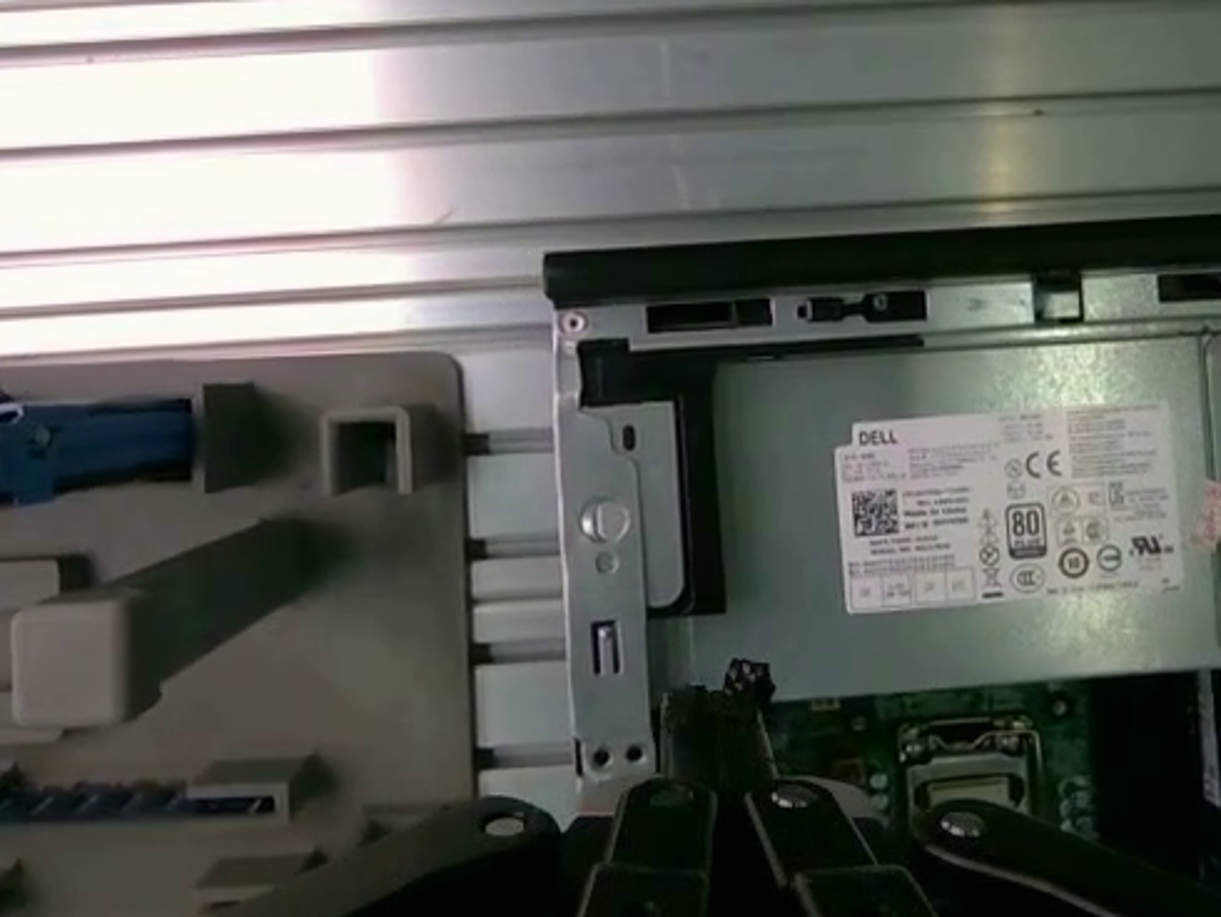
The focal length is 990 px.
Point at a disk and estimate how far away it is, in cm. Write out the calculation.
Position in the image: (31, 454)
Opposite edges: (49, 405), (57, 494)
Size in the image = sqrt((57 - 49)**2 + (494 - 405)**2) = 89 px
Real size ~ 2.3 cm
Distance from the camera = focal length * real size / size in the image = 990 * 2.3 / 89 = 25.6 cm
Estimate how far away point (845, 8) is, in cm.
38.5
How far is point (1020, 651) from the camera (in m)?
0.22
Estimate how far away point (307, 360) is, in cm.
37.0
